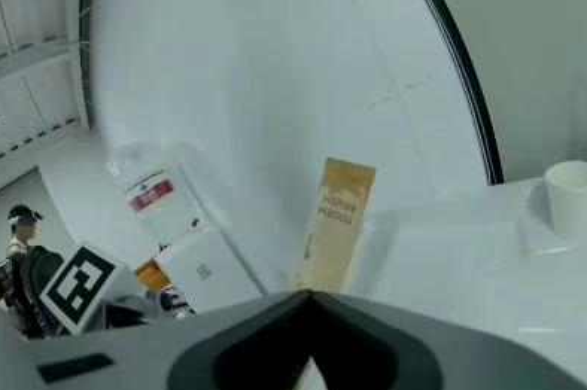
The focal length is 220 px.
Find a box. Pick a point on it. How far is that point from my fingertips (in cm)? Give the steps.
Where the fingertips would meet: pixel (309, 289), depth ≈ 10.7 cm
Box: pixel (338, 222), depth ≈ 19.3 cm
Forward = object depth - fingertip depth = 19.3 - 10.7 = 8.6 cm
Right of the fingertips ≈ 2.0 cm
Down from the fingertips ≈ -1.9 cm
Total distance = √(forward² + right² + down²) = √(8.6² + 2.0² + (-1.9)²) = 9.0 cm
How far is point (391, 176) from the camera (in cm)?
41.5
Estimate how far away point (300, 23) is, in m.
0.36
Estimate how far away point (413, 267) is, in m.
0.33
